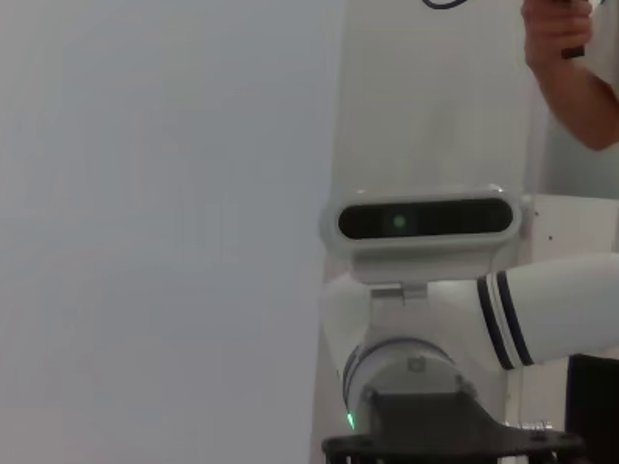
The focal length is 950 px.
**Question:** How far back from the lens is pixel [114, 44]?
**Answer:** 868 mm

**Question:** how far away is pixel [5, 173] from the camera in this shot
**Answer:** 862 mm

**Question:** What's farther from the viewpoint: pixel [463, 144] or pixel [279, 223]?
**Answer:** Pixel [463, 144]

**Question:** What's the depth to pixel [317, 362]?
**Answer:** 895 mm

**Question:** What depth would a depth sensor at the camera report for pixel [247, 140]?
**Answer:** 882 mm

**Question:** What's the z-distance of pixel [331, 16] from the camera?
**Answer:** 888 mm

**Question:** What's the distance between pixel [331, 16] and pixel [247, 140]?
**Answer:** 142 mm

